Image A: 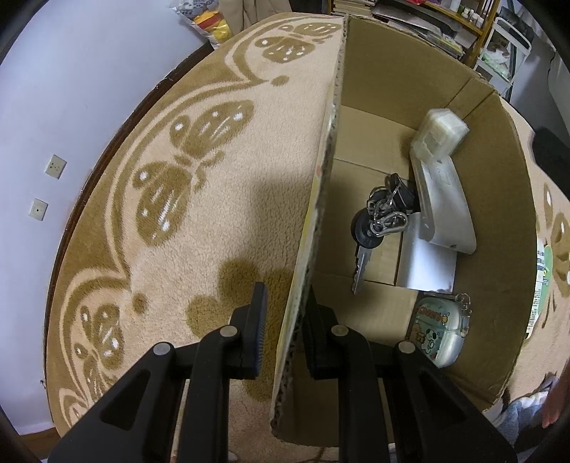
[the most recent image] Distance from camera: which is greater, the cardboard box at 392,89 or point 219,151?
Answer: Point 219,151
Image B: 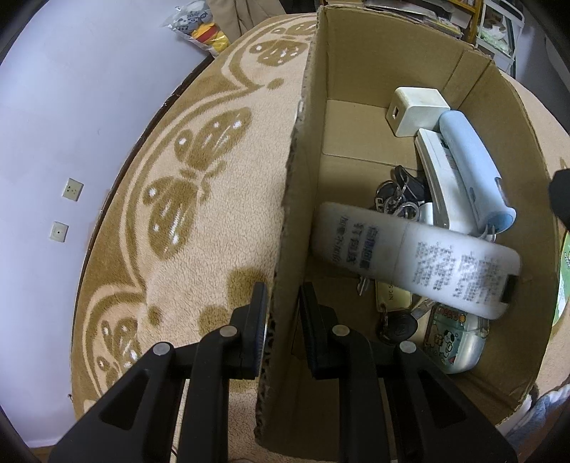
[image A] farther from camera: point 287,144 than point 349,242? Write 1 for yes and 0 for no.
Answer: 1
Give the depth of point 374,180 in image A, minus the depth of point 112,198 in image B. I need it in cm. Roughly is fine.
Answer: -64 cm
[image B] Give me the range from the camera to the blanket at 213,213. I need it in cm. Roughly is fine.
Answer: 20 cm
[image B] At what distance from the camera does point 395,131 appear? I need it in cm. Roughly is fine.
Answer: 16 cm
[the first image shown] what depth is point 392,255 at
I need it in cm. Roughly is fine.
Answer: 17 cm
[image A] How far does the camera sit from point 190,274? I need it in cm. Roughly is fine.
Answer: 18 cm
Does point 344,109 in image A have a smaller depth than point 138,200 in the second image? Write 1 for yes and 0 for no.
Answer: 1
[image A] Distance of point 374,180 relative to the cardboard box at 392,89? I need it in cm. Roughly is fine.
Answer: 9 cm
